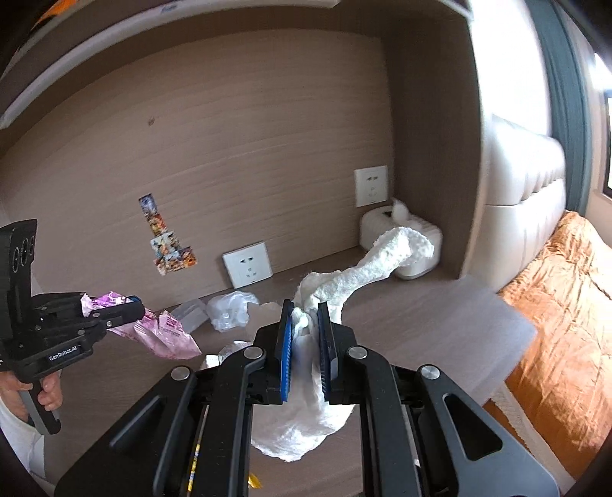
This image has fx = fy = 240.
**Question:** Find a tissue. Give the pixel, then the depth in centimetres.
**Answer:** (367, 268), 12.4 centimetres

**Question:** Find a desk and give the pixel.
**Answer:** (421, 317)

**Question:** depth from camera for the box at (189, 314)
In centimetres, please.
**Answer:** 42.5

